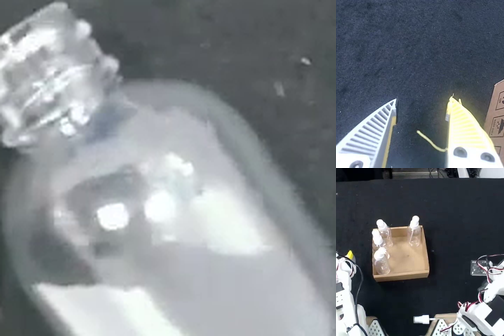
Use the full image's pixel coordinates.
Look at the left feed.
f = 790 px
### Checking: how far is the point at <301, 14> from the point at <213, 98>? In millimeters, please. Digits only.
20

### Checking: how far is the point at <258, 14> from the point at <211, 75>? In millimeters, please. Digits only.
13

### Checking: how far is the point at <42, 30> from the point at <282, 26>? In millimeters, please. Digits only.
40

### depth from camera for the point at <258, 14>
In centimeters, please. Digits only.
13.0

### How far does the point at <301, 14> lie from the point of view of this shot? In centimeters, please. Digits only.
13.1

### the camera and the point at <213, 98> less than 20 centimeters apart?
yes

